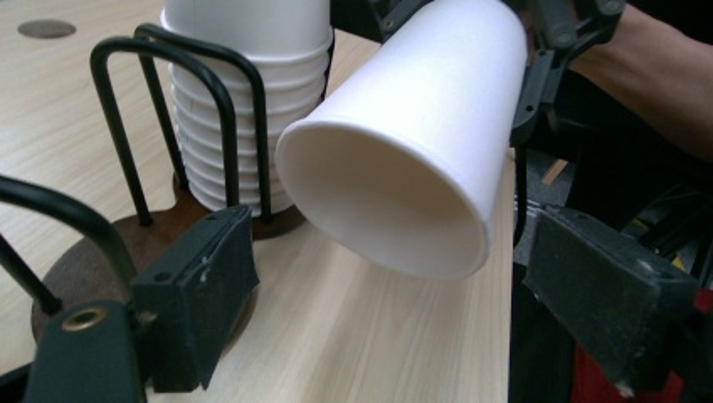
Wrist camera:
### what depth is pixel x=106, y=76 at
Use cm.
Approximately 16.1 cm.

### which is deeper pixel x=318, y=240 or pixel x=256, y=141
Pixel x=318, y=240 is more distant.

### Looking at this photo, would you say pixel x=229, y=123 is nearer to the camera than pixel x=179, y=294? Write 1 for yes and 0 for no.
0

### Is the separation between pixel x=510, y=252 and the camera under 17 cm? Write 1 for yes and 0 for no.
0

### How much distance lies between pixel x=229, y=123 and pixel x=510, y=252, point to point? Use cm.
Roughly 23.7 cm.

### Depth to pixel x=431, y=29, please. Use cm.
Looks like 13.6 cm.

